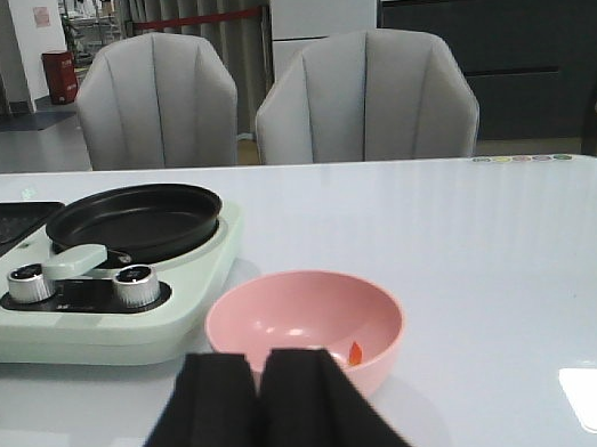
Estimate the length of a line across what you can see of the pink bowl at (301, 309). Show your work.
Real span ≈ 12.6 cm
Edges: (207, 315), (399, 339)
Span in pixels = √((399 − 207)² + (339 − 315)²) = 193 px
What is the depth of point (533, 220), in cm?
63.0
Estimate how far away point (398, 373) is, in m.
0.406
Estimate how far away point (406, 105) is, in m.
1.255
